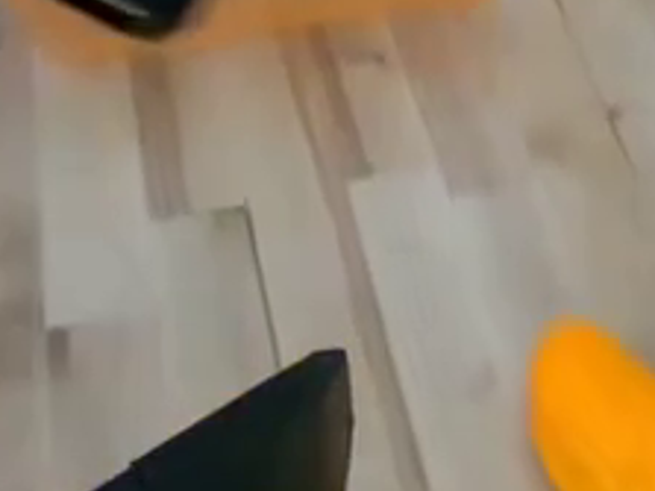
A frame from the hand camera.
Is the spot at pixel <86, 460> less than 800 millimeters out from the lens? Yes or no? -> Yes
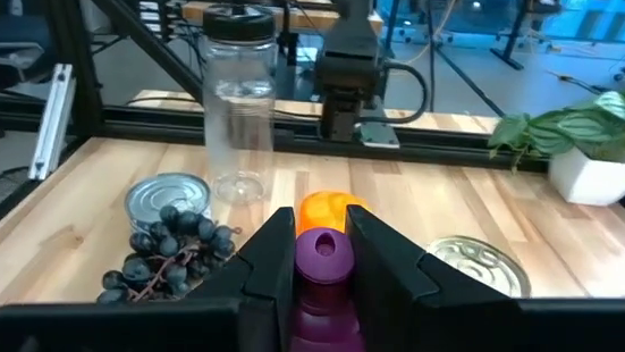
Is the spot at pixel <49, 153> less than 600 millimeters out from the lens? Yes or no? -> Yes
